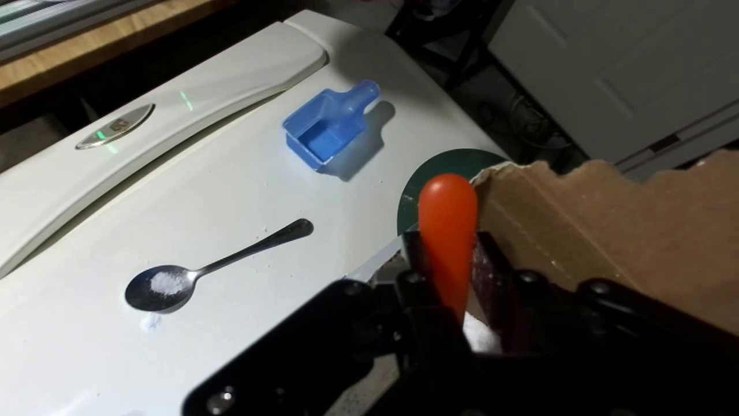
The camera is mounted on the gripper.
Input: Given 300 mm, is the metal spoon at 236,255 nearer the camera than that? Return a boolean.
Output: False
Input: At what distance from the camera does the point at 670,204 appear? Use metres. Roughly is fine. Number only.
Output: 0.18
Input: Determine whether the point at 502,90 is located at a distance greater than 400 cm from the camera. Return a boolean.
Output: False
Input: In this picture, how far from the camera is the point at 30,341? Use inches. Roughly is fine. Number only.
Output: 13
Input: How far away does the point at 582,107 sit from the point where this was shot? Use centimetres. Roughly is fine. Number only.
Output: 159
